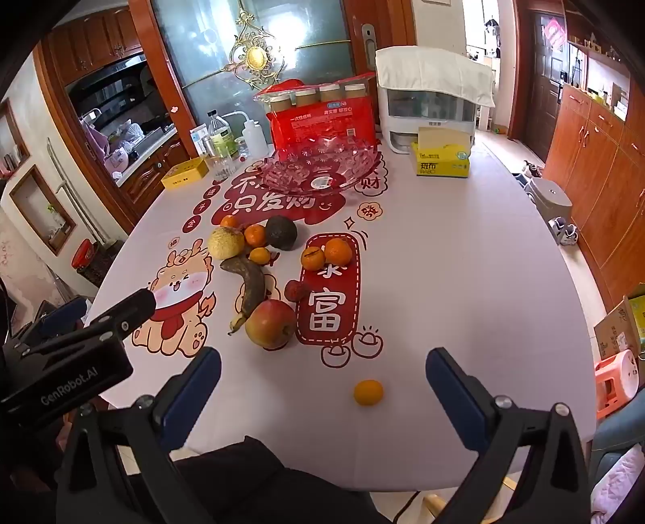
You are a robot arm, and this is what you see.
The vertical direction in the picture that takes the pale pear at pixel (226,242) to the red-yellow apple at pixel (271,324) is down.
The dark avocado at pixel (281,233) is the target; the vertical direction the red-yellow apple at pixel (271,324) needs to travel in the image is up.
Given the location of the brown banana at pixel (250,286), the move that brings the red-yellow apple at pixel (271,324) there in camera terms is 5 centimeters left, 4 centimeters up and 7 centimeters forward.
